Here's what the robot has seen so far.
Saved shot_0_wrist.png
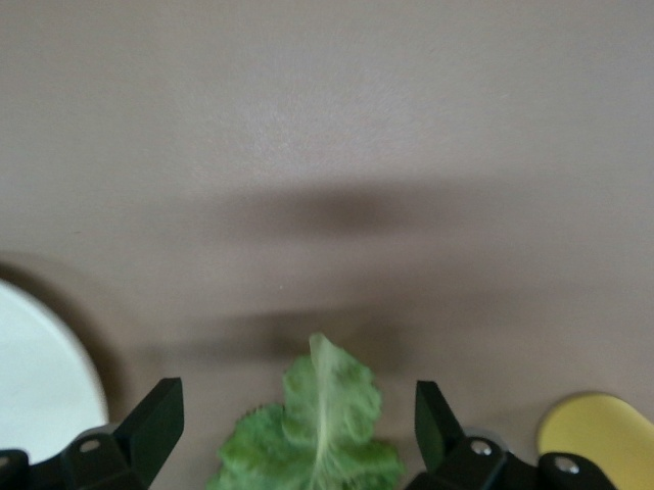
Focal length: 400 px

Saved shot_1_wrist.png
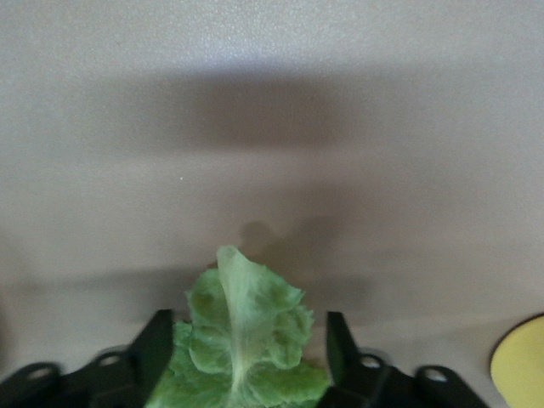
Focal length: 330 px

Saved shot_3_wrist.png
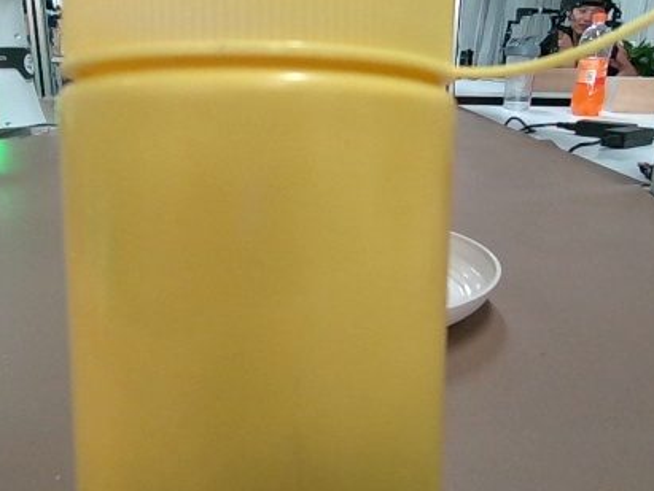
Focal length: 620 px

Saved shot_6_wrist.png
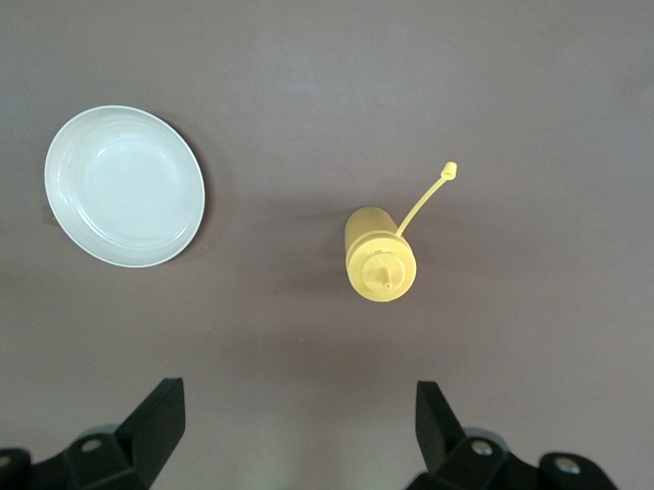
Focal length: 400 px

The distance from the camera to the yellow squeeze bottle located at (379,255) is 351 millimetres.
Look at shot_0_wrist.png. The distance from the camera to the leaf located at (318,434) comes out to 238 millimetres.
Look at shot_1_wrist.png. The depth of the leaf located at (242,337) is 148 millimetres.
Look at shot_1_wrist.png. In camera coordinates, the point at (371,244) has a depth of 156 millimetres.
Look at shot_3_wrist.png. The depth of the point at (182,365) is 78 millimetres.
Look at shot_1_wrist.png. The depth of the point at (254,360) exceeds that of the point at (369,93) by 29 millimetres.
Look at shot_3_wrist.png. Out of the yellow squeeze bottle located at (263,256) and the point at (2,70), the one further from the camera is the point at (2,70).
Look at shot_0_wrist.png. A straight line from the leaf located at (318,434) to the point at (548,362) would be 148 millimetres long.
